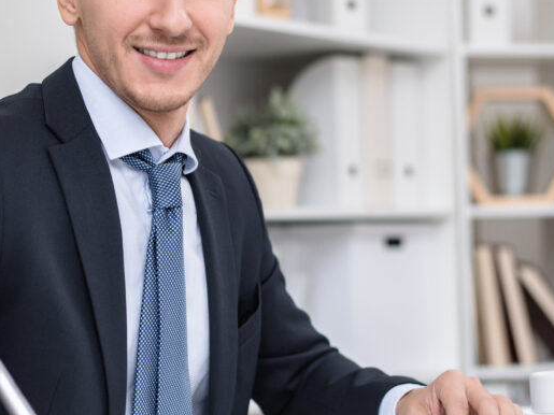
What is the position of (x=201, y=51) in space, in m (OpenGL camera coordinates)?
(-0.09, 0.20, -1.50)

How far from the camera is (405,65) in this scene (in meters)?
3.13

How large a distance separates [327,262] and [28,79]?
93cm

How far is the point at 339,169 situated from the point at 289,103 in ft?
0.74

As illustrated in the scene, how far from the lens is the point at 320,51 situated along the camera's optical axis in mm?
2991

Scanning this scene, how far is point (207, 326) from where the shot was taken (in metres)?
1.45

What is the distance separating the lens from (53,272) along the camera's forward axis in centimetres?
124

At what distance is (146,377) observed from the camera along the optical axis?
131 cm

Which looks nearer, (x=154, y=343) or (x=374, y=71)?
(x=154, y=343)

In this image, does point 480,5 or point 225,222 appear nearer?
point 225,222

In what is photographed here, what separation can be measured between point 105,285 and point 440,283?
198 cm

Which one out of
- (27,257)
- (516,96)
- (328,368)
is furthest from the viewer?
(516,96)

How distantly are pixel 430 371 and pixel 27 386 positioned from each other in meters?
1.93

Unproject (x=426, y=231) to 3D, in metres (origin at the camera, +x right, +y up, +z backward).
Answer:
(0.38, -0.06, -3.11)

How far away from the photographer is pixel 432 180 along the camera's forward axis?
3.17m

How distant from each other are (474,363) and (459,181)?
18.7 inches

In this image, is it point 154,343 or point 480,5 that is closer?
point 154,343

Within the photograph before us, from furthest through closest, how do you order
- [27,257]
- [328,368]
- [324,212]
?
1. [324,212]
2. [328,368]
3. [27,257]

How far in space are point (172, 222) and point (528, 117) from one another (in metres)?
2.23

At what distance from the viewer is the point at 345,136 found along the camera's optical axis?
2.92 m

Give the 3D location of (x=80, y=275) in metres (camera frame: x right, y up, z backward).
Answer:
(-0.21, -0.07, -1.27)

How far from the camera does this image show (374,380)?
145 centimetres

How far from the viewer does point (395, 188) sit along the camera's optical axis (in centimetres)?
308
